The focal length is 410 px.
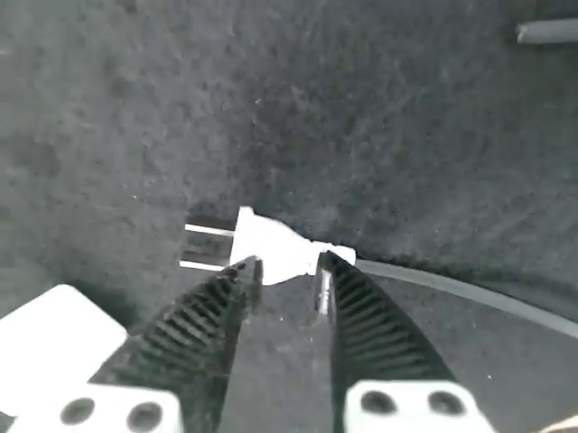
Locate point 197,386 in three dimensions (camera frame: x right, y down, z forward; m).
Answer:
(-0.017, 0.035, 0.082)

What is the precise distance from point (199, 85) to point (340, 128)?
0.035m

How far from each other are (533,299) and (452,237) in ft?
0.128

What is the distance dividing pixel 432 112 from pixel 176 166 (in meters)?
0.064

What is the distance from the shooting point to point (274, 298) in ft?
0.427

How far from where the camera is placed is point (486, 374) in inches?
5.92

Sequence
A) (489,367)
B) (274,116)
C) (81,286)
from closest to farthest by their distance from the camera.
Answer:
(274,116), (81,286), (489,367)

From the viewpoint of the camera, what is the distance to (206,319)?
0.329 feet

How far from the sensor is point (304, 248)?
0.393 ft

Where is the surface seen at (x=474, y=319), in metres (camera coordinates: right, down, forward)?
(0.062, 0.036, 0.134)

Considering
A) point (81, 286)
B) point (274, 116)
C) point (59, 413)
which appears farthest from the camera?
point (81, 286)

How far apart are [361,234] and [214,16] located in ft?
0.221

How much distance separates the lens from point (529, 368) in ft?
0.488

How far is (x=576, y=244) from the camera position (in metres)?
0.119

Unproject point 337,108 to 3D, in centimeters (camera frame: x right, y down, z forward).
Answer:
(1.3, -2.4, 9.7)

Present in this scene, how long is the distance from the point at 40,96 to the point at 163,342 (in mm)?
62

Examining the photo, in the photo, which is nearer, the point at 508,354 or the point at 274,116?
the point at 274,116

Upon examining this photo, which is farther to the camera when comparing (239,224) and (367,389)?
(239,224)

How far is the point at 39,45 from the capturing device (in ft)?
0.287

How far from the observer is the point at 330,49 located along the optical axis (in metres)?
0.089

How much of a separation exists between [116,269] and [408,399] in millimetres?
87

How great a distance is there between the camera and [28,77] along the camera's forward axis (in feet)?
0.298

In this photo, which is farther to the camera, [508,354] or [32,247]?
[508,354]
